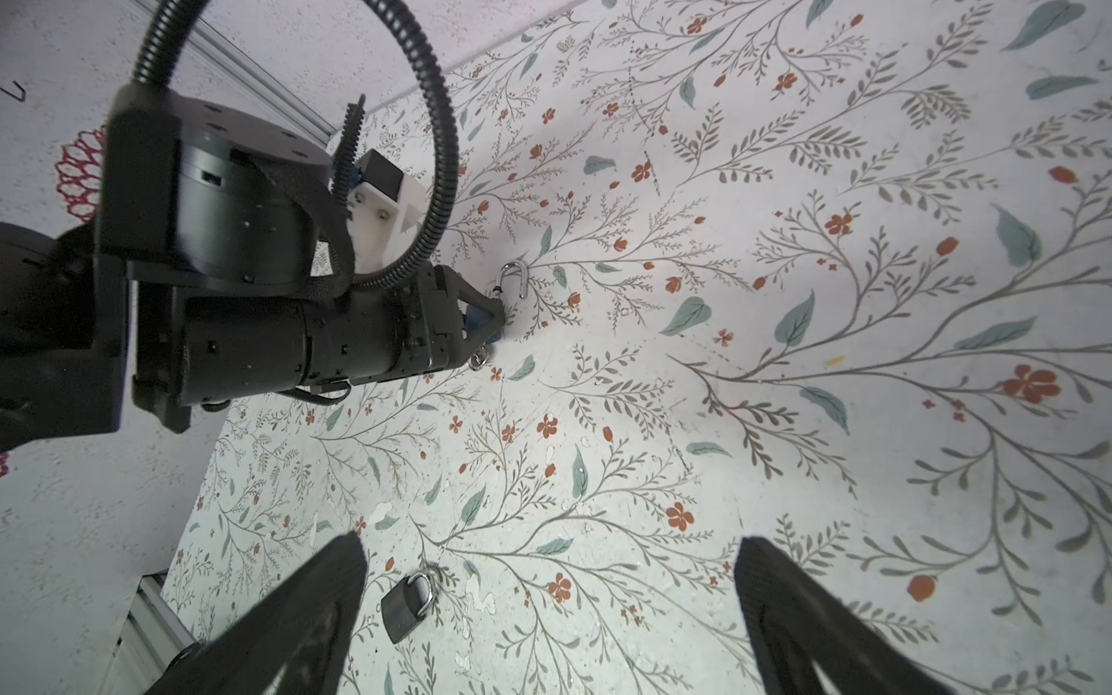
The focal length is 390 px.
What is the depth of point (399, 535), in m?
0.329
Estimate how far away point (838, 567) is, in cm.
18.1
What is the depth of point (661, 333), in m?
0.262
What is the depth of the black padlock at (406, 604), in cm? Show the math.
Physical size ≈ 3.3 cm
Edges: (391, 589), (421, 620)
Apparent size = √((421 - 391)² + (620 - 589)²) = 43 px
Distance from the camera = focal length × physical size / apparent size = 390 × 3.3 / 43 = 29.9 cm
